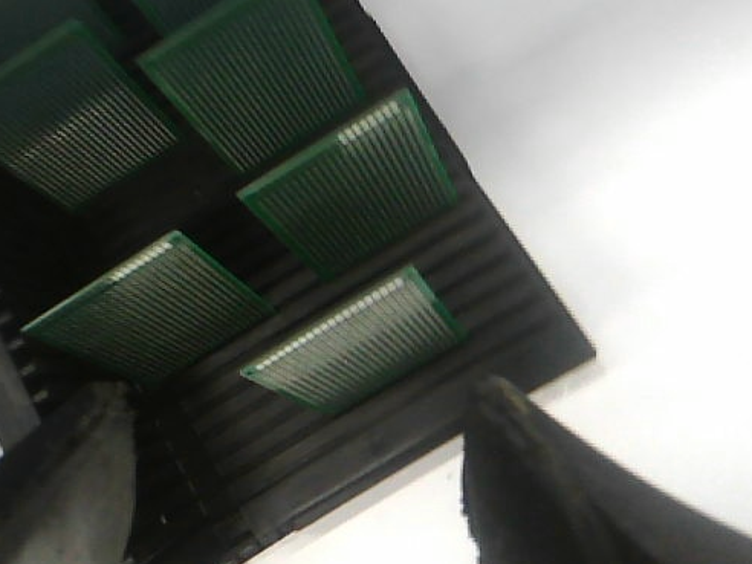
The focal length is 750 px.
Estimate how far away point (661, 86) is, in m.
0.314
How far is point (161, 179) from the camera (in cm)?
31.1
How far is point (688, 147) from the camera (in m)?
0.308
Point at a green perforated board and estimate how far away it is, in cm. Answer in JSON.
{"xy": [372, 181], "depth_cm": 25.3}
